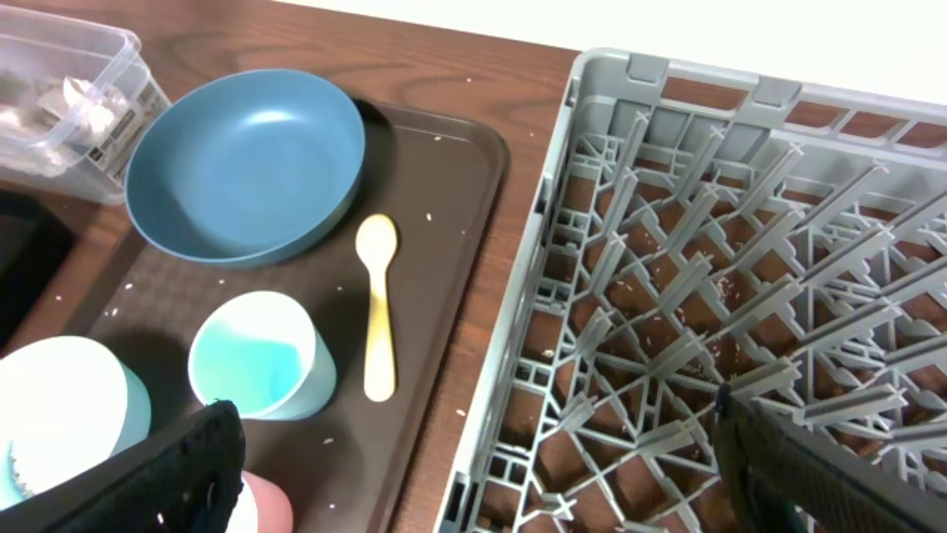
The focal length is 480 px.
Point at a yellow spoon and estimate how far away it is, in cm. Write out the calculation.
Location: (376, 239)
Edge pixels: (376, 215), (376, 400)
Size in the image = 400 - 215 = 185 px
True size ≈ 15.6 cm
Depth = focal length * true size / size in the image = 480 * 15.6 / 185 = 40.5 cm
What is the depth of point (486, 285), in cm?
38.9
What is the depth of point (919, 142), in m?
0.365
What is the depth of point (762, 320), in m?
0.359
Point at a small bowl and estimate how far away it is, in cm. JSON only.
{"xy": [74, 397], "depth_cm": 34.9}
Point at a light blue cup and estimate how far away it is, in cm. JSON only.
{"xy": [261, 364], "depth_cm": 32.7}
